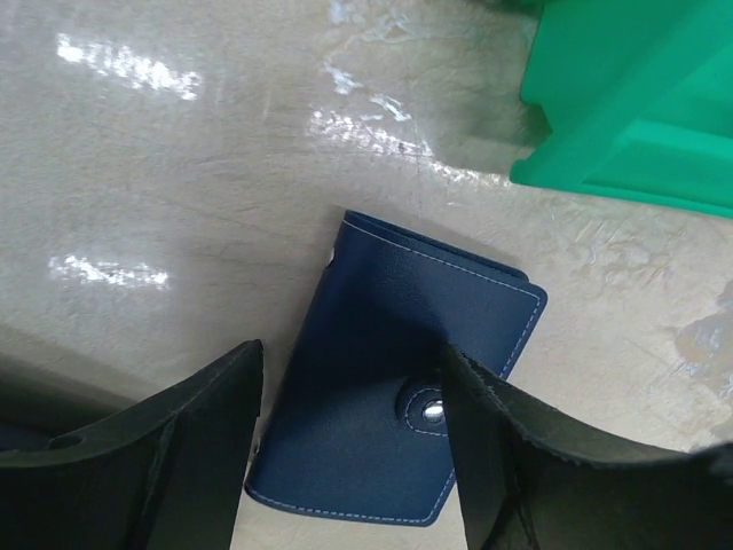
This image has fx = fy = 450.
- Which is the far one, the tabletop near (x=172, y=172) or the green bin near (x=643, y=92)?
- the tabletop
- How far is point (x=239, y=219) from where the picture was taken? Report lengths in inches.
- 5.4 inches
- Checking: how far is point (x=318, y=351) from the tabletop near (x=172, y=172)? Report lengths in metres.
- 0.068 metres
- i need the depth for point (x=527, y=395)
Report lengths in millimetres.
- 98 millimetres
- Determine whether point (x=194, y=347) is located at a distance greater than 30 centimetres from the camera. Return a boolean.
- false
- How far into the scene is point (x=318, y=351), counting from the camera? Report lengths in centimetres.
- 14.0 centimetres
